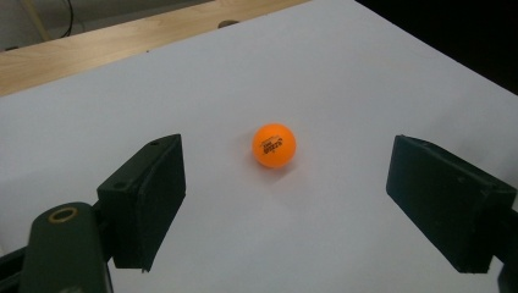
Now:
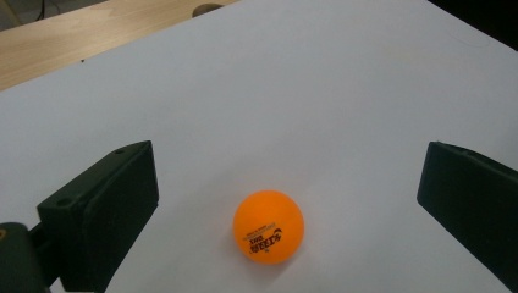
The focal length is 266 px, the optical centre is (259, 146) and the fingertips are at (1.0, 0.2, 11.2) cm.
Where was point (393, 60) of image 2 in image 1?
[365, 63]
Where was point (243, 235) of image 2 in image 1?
[259, 143]
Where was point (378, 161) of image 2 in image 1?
[349, 124]
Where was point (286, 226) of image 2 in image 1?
[285, 139]
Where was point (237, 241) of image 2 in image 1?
[255, 151]
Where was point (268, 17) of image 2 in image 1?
[272, 31]
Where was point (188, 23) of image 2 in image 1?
[210, 34]
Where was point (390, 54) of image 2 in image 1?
[363, 59]
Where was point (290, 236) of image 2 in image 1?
[287, 144]
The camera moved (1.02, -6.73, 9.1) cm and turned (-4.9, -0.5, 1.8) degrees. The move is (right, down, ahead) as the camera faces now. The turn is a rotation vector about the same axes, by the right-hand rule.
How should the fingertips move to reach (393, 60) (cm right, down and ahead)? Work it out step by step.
Match in image 1: (365, 63)
Lens distortion: small
With the camera's turn undone = (365, 63) rotated by (4.9, 0.5, -1.8) degrees = (368, 33)
Disparity in y = 33 − 60 = -27 px
Pixels from centre = 33 − 146 = -113 px
Depth = (focal length × move down − pixels from centre × move ahead) ÷ disparity = (266 × (-6.73) − (-113) × 9.1) ÷ (-27) = (-1790.18 − (-1028.3)) ÷ (-27) = -761.88 ÷ (-27) = 28.2 cm
Right of the camera ≈ 14.5 cm
Down from the camera ≈ -9.2 cm
Offset = (right, down, depth) − fingertips = (14.5, -9.2, 28.2) − (1.0, 0.2, 11.2) = (13.5, -9.4, 17.0) cm
Between the fingers? no
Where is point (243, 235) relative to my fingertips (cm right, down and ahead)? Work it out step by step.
Match in image 1: (259, 143)
Lens distortion: small
With the camera's turn undone = (259, 143) rotated by (4.9, 0.5, -1.8) degrees = (261, 120)
Disparity in y = 120 − 235 = -115 px
Pixels from centre = 120 − 146 = -26 px
Depth = (focal length × move down − pixels from centre × move ahead) ÷ disparity = (266 × (-6.73) − (-26) × 9.1) ÷ (-115) = (-1790.18 − (-236.6)) ÷ (-115) = -1553.58 ÷ (-115) = 13.5 cm
Right of the camera = (x − centre x) × depth ÷ focal length = (243 − 259) × 13.5 ÷ 266 = -0.8 cm
Down from the camera = (y − centre y) × depth ÷ focal length = (235 − 146) × 13.5 ÷ 266 = 4.5 cm
Offset = (right, down, depth) − fingertips = (-0.8, 4.5, 13.5) − (1.0, 0.2, 11.2) = (-1.8, 4.3, 2.3) cm
Between the fingers? no
